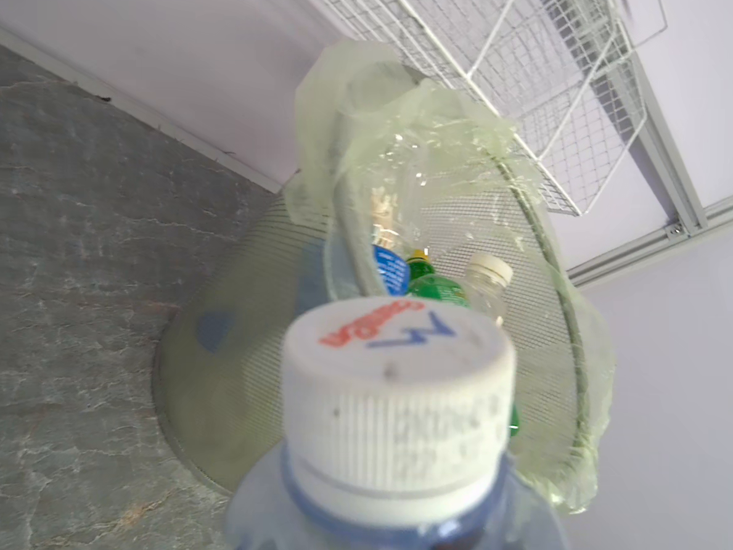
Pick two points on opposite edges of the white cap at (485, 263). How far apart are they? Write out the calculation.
Real span ≈ 4.0 cm
Edge pixels: (471, 257), (512, 276)
Span in pixels = sqrt((512 - 471)^2 + (276 - 257)^2) = 45 px
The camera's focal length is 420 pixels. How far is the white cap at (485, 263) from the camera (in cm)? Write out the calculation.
Distance = focal length * real span / span in pixels = 420 * 4.0 / 45 = 37.3 cm
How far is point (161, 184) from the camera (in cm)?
43.4
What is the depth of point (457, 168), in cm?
33.0
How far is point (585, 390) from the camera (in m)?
0.313
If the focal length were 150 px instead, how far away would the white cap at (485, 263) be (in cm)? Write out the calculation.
Distance = focal length * real span / span in pixels = 150 * 4.0 / 45 = 13.3 cm
